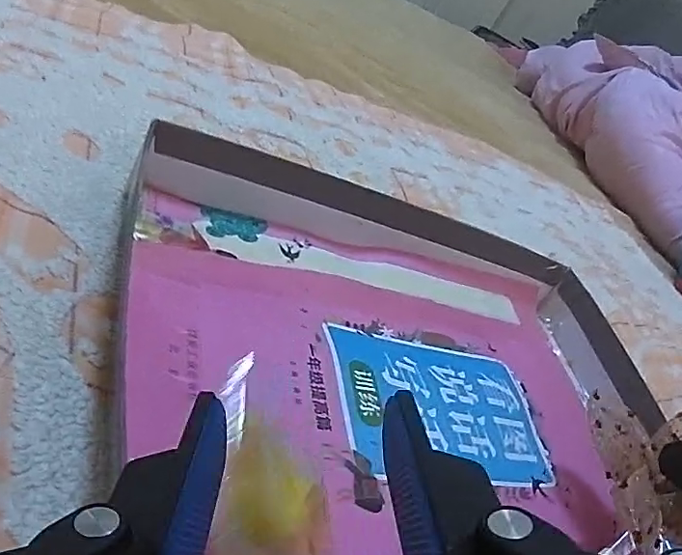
1. When you look at this photo, can you tell me which of the two, the spot at (x=125, y=149) or the spot at (x=321, y=137), is positioned farther away from the camera that took it?
spot at (x=321, y=137)
2. depth of the spot at (x=651, y=8)
(in cm) Number only.
177.8
3. What's the distance to the spot at (x=61, y=471) from the camera position? (in cm) Number only.
16.1
